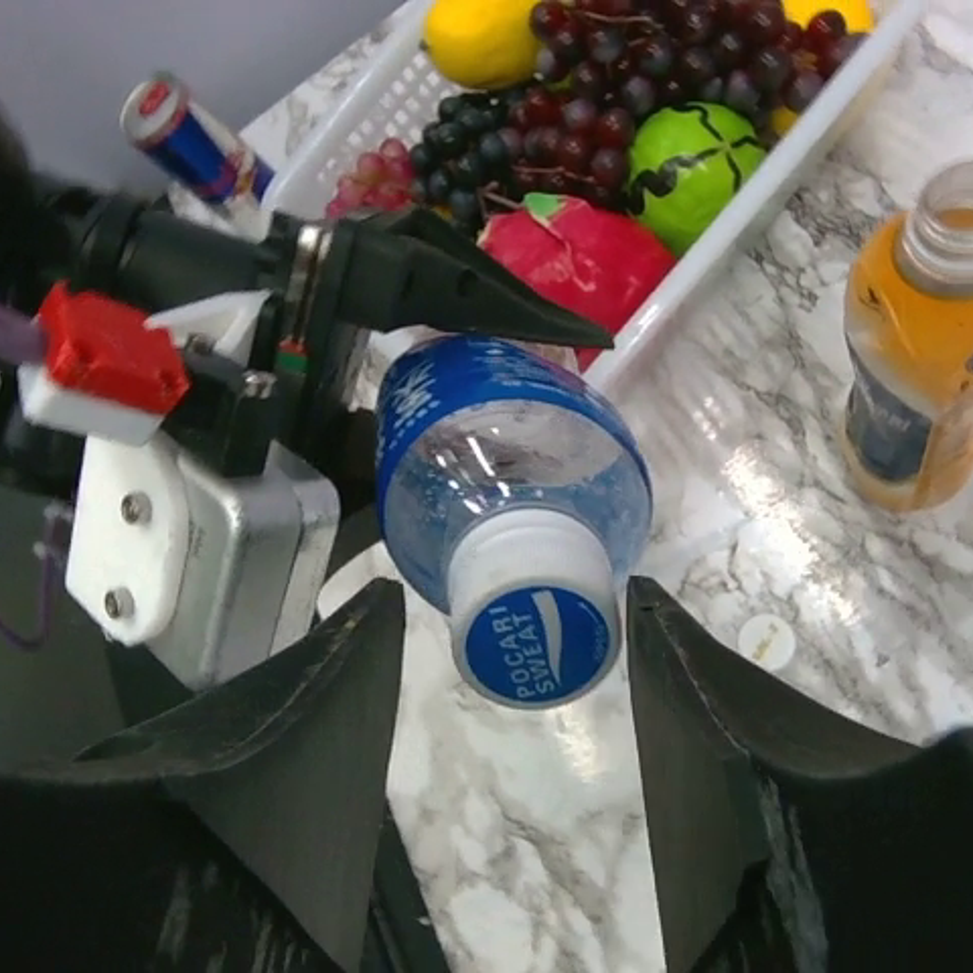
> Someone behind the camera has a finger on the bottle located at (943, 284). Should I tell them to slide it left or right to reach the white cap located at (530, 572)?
left
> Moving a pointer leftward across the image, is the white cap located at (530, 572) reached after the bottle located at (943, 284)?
yes
